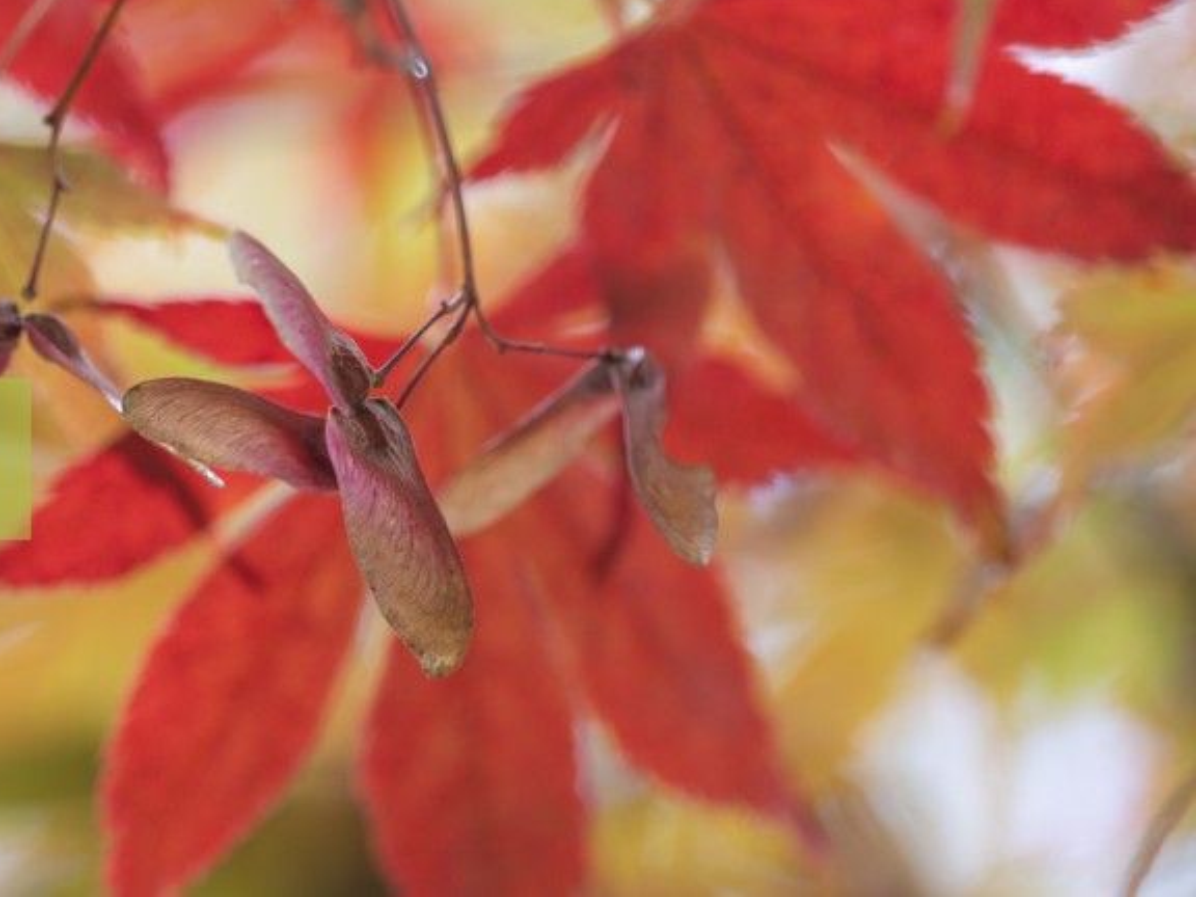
measured depth of the thin branch seen at (100, 44): 193 millimetres
depth reading for the maple leaf seen at (505, 675): 211 millimetres
front-most of the point at (825, 144), the maple seed seen at (399, 534): the maple seed seen at (399, 534)
the point at (65, 410) distance to camera: 197 millimetres
depth reading for the point at (775, 102): 208 millimetres
measured distance the point at (65, 410) to the maple seed seen at (399, 534): 53 millimetres
the point at (729, 9) depth (from camera): 207 millimetres
